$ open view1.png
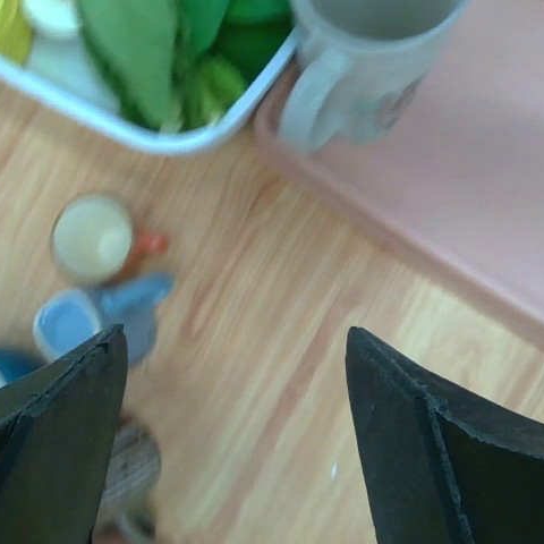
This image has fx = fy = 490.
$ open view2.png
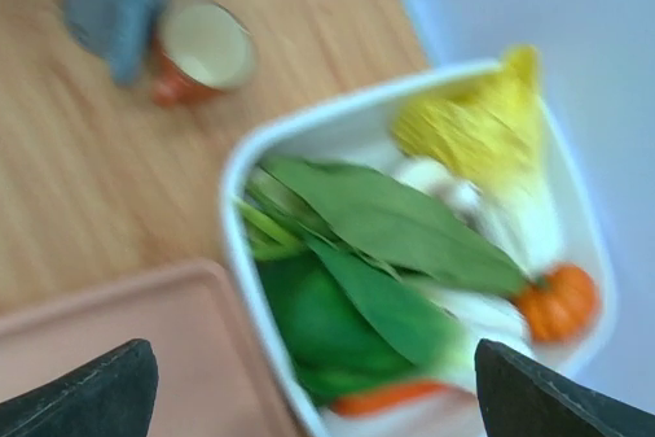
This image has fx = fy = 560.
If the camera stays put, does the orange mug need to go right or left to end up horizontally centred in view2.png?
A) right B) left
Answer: A) right
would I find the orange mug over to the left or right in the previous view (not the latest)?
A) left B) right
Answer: A) left
